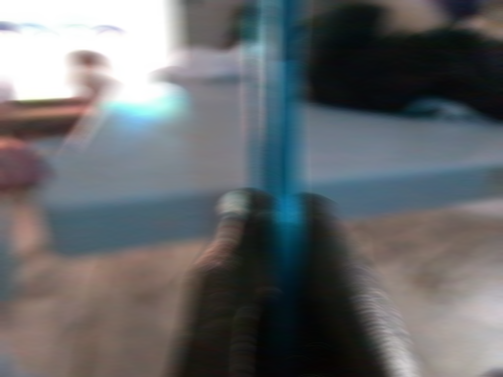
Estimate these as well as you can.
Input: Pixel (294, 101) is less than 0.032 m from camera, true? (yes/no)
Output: No
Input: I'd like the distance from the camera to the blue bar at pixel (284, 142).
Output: 0.074 m
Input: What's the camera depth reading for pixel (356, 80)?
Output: 0.430 m
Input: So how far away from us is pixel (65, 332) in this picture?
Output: 0.922 m
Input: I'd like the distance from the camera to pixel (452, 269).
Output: 1.199 m
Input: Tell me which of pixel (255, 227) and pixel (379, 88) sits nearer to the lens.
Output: Pixel (255, 227)
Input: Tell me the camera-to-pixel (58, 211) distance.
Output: 0.200 m
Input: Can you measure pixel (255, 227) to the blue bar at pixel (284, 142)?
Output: 0.021 m
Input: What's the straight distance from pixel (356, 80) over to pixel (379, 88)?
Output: 0.032 m
